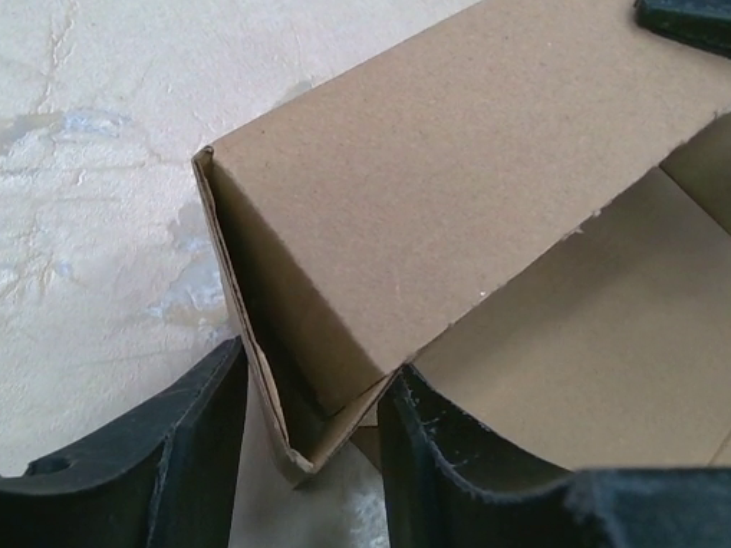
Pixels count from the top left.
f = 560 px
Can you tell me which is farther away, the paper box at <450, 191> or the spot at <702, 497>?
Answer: The paper box at <450, 191>
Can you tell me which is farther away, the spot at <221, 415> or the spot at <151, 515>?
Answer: The spot at <221, 415>
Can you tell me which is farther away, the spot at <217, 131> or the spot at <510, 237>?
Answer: The spot at <217, 131>
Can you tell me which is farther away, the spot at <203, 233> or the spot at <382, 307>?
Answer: The spot at <203, 233>
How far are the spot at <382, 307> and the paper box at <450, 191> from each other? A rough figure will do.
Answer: About 1 inch
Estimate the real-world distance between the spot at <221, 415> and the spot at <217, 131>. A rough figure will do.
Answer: About 5 inches
